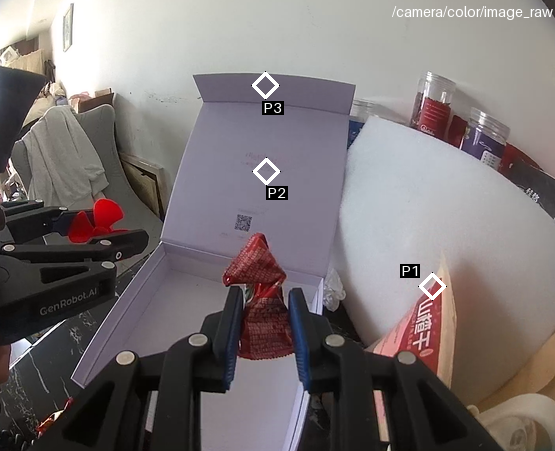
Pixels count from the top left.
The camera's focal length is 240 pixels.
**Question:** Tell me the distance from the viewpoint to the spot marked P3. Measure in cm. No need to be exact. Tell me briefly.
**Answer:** The spot marked P3 sits about 29 cm away.

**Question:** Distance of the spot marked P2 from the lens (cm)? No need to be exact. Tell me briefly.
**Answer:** Estimated at 30 cm.

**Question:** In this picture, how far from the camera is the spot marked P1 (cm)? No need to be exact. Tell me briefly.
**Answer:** Somewhere near 16 cm.

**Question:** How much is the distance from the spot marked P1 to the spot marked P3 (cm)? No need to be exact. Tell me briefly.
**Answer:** About 30 cm apart.

